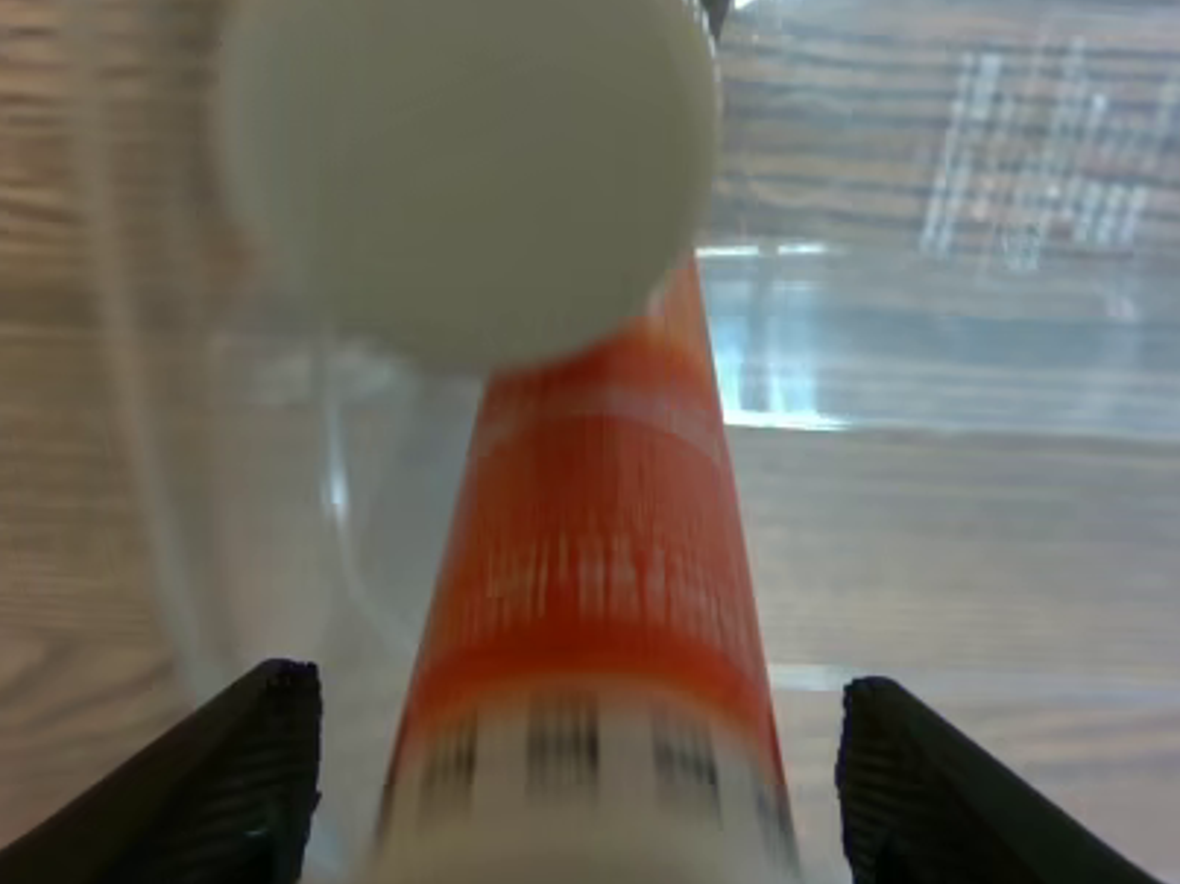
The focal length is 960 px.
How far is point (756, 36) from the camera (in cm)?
16.0
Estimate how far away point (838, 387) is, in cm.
19.1
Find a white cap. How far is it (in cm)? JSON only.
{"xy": [469, 95], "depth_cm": 5.0}
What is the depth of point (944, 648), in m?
0.223
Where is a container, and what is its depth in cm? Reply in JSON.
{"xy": [1108, 282], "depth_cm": 17.9}
